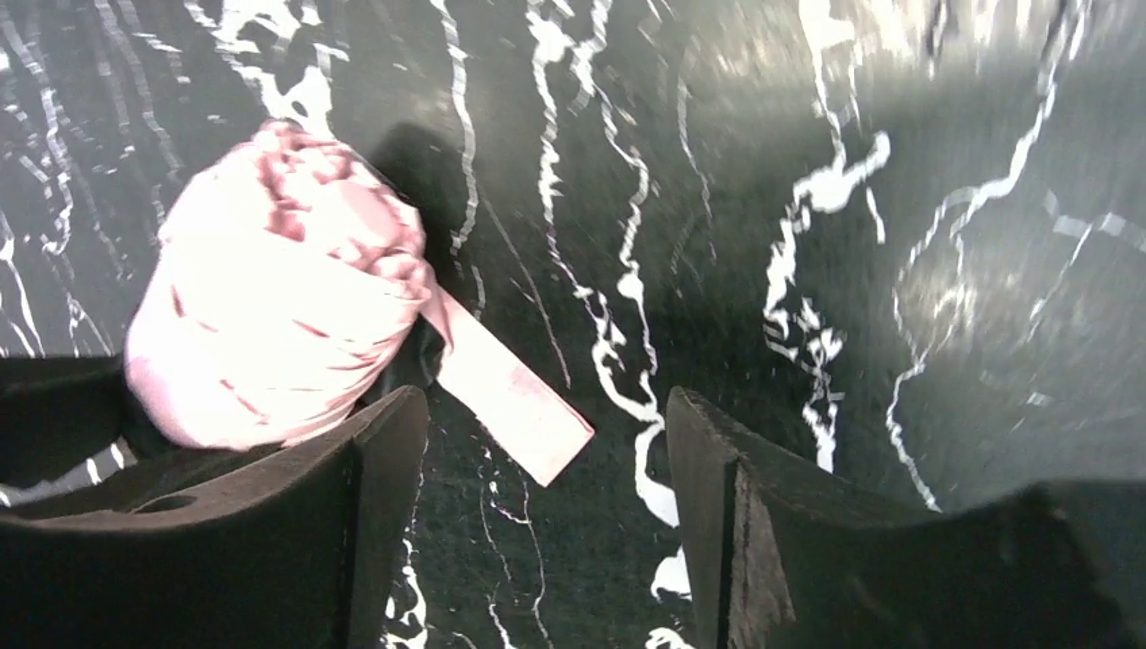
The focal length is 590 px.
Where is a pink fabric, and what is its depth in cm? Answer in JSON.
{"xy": [292, 290], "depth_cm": 15.2}
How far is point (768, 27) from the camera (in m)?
0.133
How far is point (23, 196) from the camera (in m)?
0.275
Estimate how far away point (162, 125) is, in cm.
22.2
